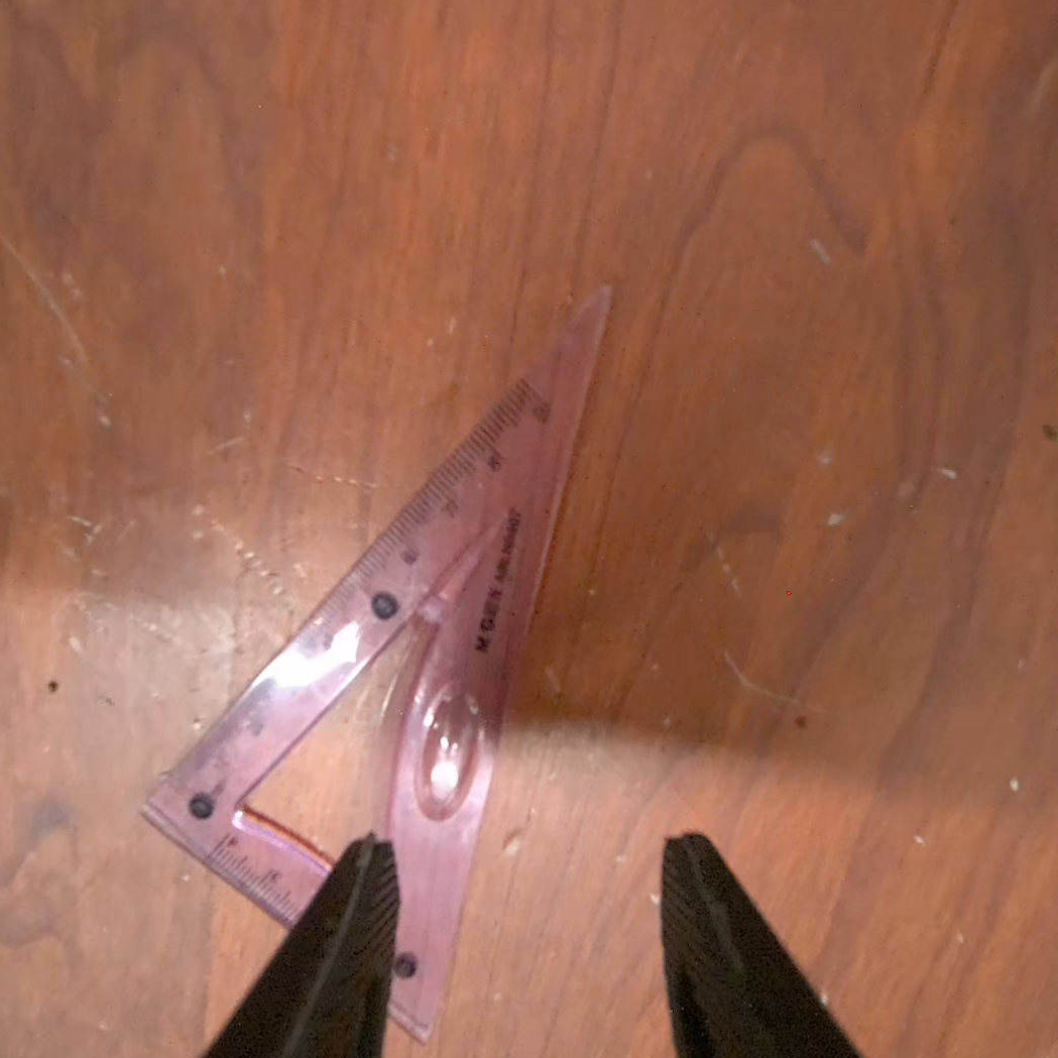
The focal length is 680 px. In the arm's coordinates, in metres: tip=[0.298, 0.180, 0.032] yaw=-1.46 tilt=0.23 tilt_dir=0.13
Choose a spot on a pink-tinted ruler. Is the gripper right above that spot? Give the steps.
Pink-tinted ruler: pixel (448, 574)
Spot straight below the gripper: (545, 778)
Offset right in the image: about -0.016 m
Offset up in the image: about 0.035 m
Image right, in the arm's axes = (cos(yaw), sin(yaw)) = (cos(-1.46), sin(-1.46)) = (0.111, -0.994)
Image up, in the arm's axes = (-sin(yaw), cos(yaw)) = (0.994, 0.111)
Move = offset right * image right + offset up * image up = -0.016 * (0.111, -0.994) + 0.035 * (0.994, 0.111) = (0.033, 0.020) m
Target = tip + move = (0.298, 0.180) + (0.033, 0.020) = (0.331, 0.200) m
Distance to move = sqrt(0.033^2 + 0.020^2) = 0.039 m
Lined up (within 0.02 m)? 0.039 >= 0.02, so no
